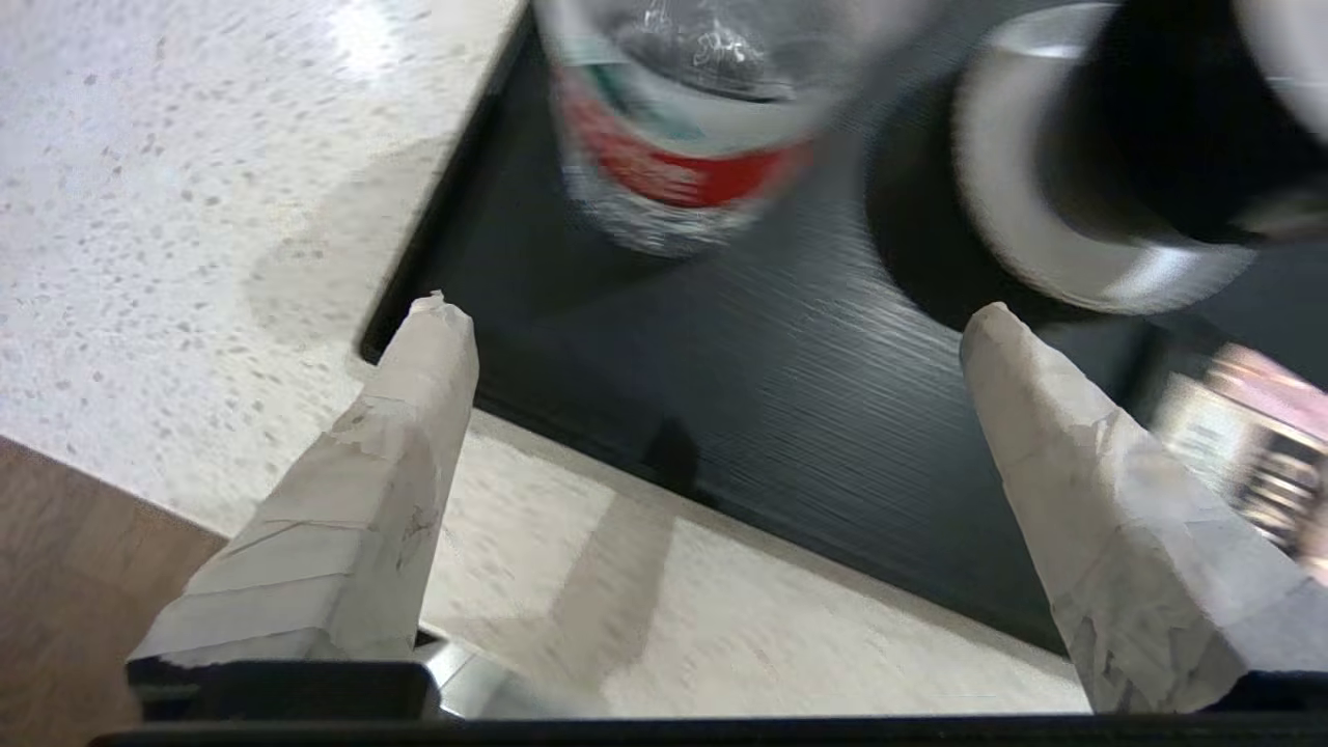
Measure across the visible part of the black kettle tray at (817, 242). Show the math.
Actual size ≈ 16.2 cm
Endpoints: (707, 504), (898, 50)
Apparent size = √((898 − 707)² + (504 − 50)²) = 493 px
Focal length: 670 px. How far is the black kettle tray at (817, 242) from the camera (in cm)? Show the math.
Distance = focal length × actual size ÷ apparent size = 670 × 16.2 ÷ 493 = 22.0 cm
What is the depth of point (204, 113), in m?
0.21
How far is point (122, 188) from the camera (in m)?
0.20
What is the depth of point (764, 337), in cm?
21.1
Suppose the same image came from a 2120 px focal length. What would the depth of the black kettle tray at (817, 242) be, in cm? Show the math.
Distance = focal length × actual size ÷ apparent size = 2120 × 16.2 ÷ 493 = 69.7 cm
